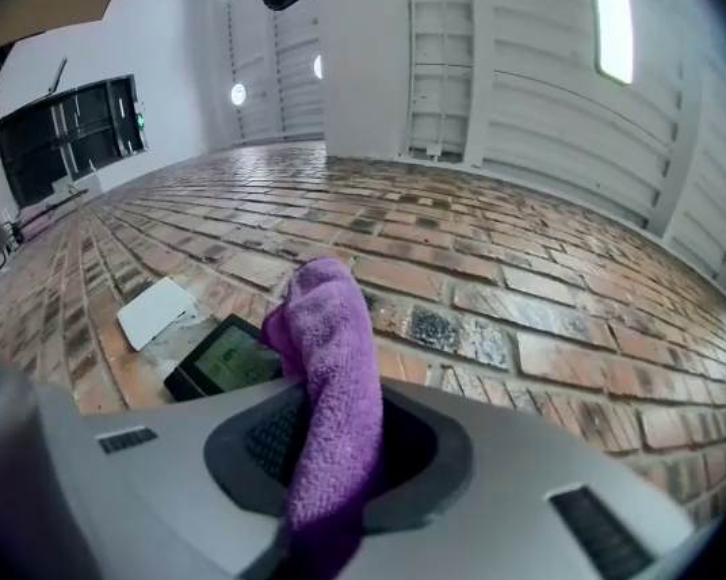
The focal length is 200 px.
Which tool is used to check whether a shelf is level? A spirit level.
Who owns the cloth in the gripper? Can't tell from the photo.
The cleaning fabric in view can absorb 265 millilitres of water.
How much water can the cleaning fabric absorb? It can absorb 265 millilitres of water.
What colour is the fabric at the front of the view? The fabric is purple.
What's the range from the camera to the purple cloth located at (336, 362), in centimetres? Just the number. 8.7
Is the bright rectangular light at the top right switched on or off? The light is switched on.
